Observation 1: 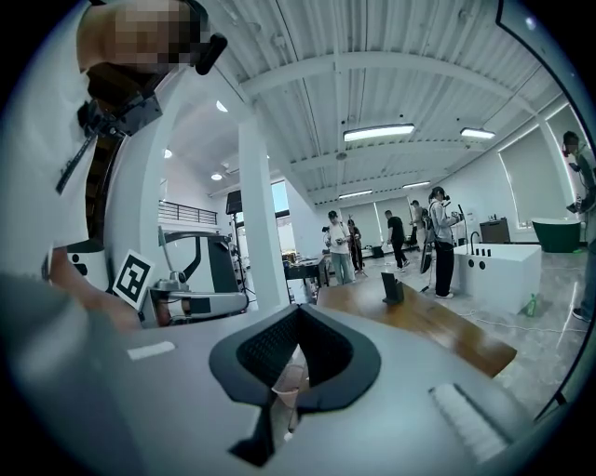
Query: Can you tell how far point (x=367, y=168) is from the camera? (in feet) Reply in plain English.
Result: I'd say 11.3 feet.
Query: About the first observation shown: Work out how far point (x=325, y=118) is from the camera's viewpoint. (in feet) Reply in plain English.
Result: Depth: 5.8 feet.
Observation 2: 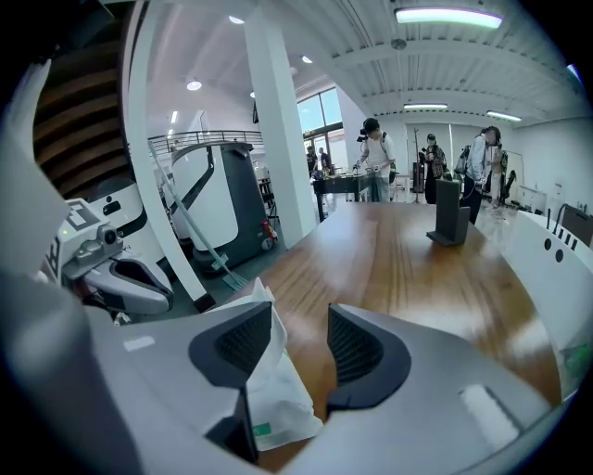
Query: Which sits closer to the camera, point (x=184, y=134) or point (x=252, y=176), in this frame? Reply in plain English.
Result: Point (x=252, y=176) is closer to the camera.
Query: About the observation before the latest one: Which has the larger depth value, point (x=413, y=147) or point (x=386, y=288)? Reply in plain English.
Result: That would be point (x=413, y=147).
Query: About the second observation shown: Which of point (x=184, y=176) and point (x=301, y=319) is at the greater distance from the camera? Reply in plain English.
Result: It's point (x=184, y=176).
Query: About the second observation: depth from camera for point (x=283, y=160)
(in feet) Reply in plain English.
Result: Somewhere near 3.0 feet.
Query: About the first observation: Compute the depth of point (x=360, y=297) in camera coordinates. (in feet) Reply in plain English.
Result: Its depth is about 2.6 feet.
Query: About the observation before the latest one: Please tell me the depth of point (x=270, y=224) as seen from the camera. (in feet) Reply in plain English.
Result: Its depth is about 4.1 feet.
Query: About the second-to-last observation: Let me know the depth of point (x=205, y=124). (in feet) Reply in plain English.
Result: About 8.7 feet.
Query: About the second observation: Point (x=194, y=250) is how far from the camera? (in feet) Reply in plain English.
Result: 3.6 feet from the camera.
